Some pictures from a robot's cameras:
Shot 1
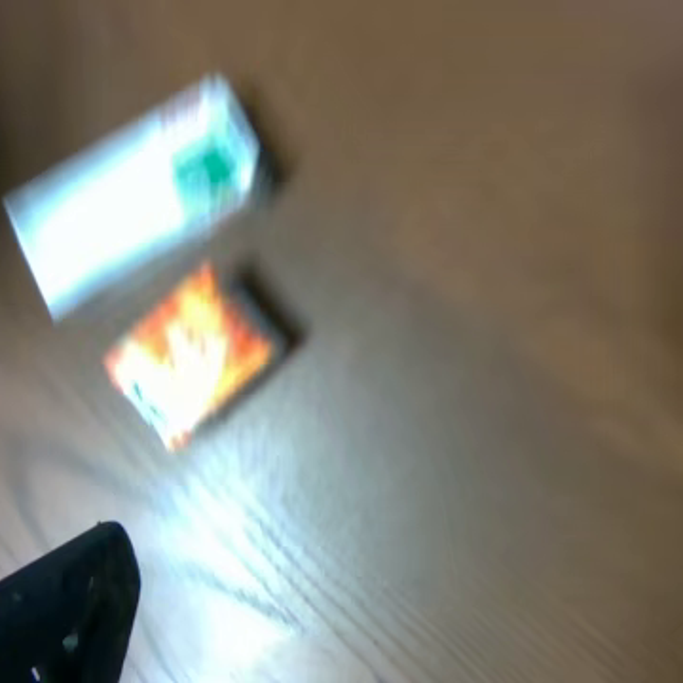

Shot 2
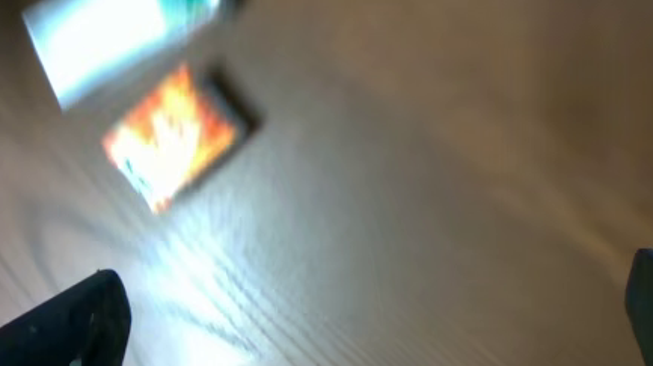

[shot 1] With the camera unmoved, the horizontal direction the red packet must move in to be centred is right.
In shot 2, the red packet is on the left.
